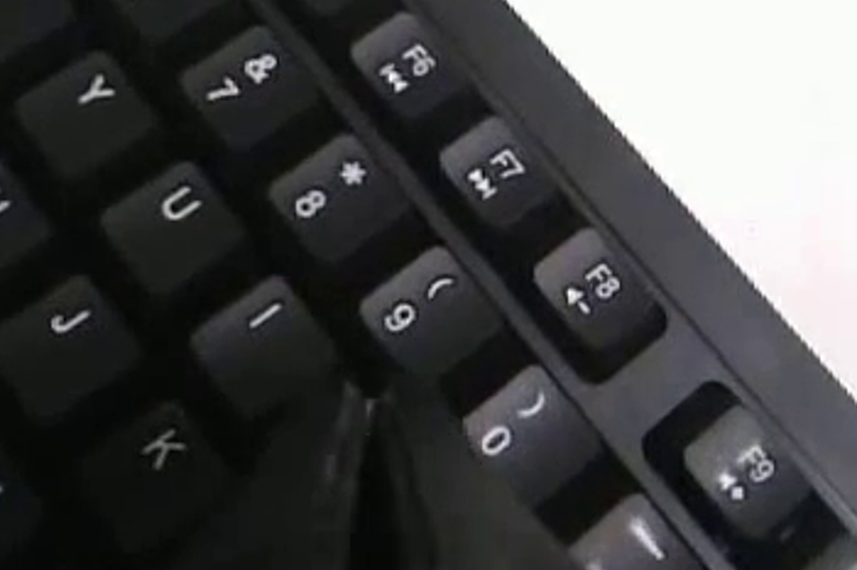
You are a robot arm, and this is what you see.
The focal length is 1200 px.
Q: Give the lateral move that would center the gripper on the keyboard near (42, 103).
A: Left: 4.0 cm
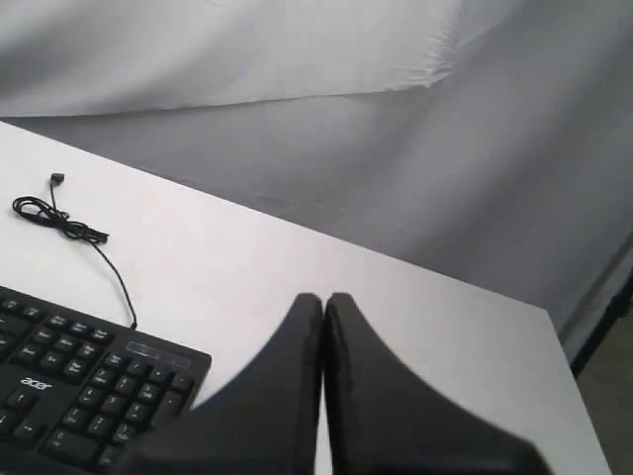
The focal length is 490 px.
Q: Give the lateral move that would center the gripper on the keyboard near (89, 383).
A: Left: 17.5 cm
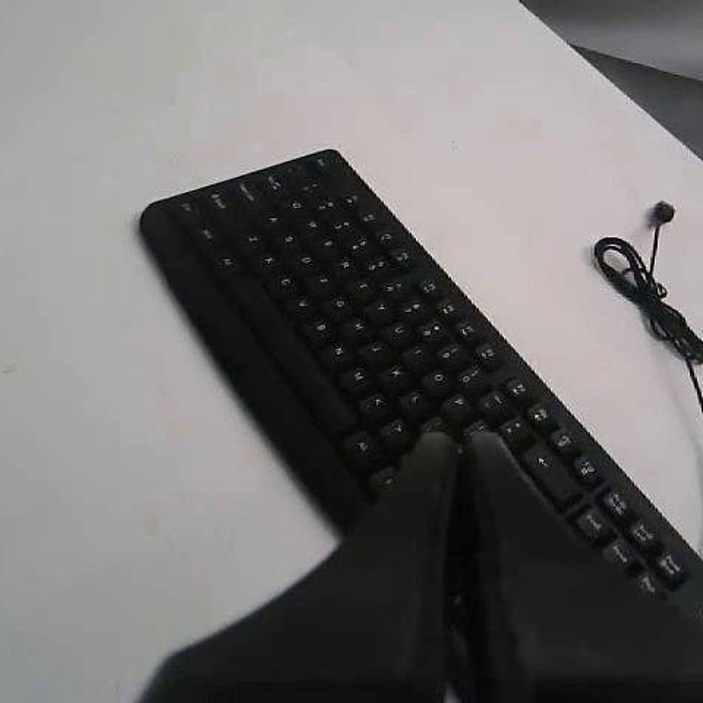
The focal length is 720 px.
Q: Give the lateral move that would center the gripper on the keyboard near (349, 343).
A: Left: 5.4 cm
